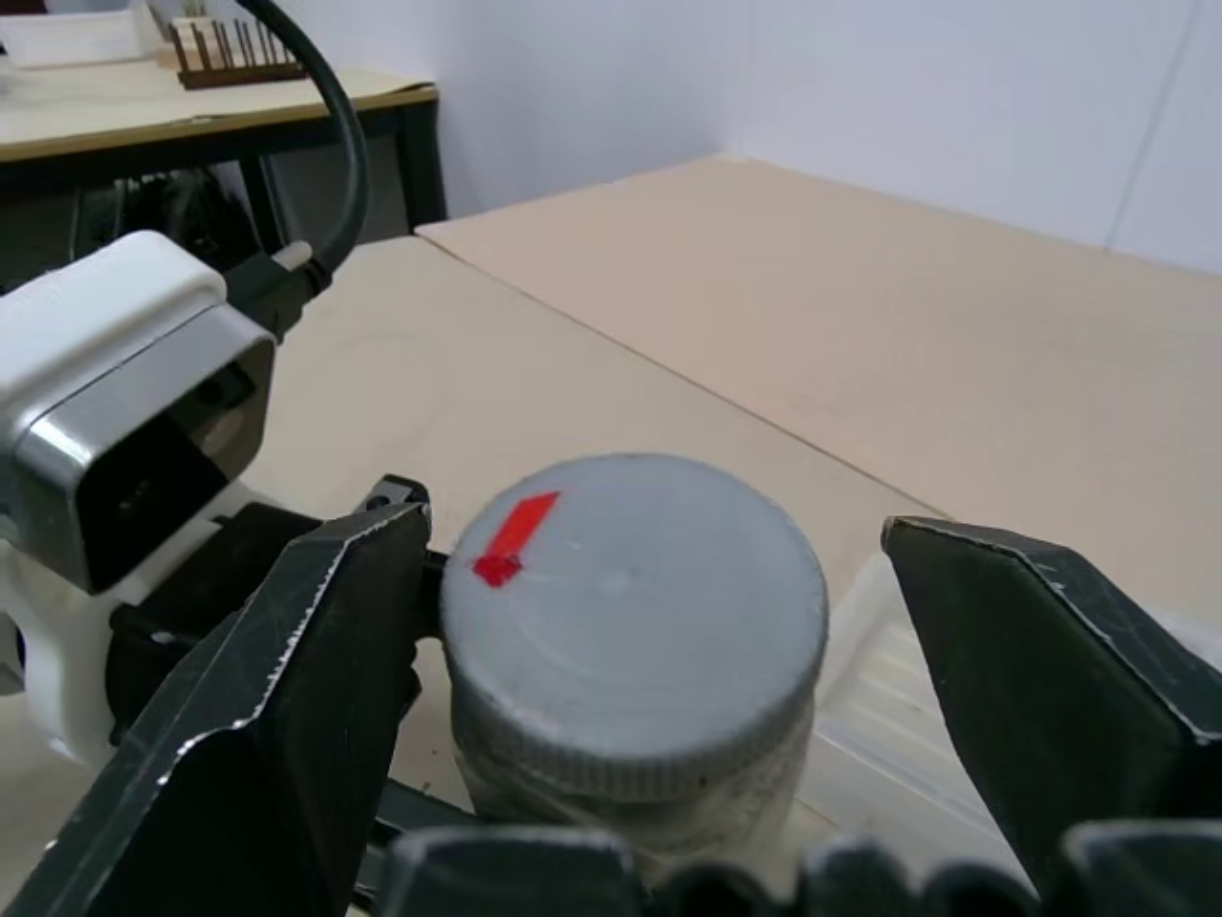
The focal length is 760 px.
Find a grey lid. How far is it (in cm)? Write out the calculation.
Position in the image: (631, 667)
Endpoints: (443, 627), (825, 627)
Size in pixels = 825 − 443 = 382 px
Real size ≈ 4.6 cm
Depth = focal length × real size / size in pixels = 760 × 4.6 / 382 = 9.2 cm
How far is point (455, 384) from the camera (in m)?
0.443
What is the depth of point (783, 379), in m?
0.438
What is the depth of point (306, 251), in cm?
15.5
